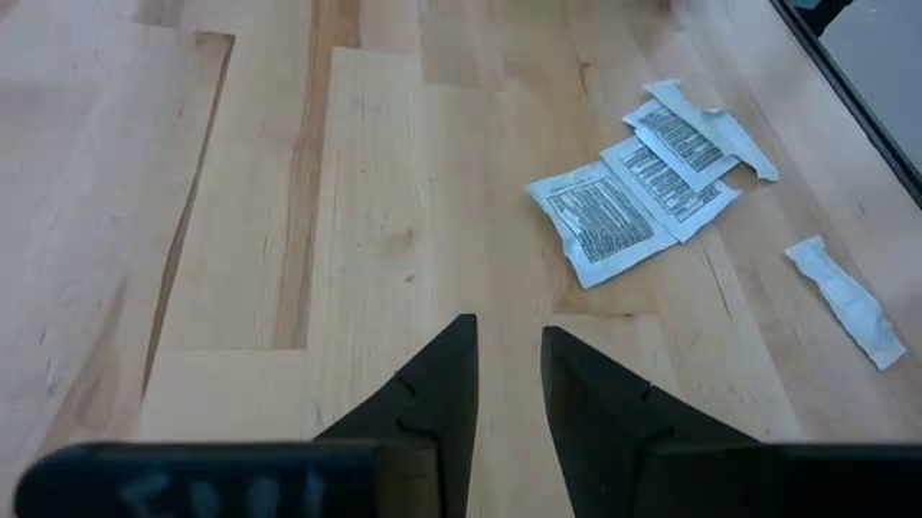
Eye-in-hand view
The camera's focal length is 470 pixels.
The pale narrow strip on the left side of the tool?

No.

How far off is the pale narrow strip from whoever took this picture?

Approx. 208 mm.

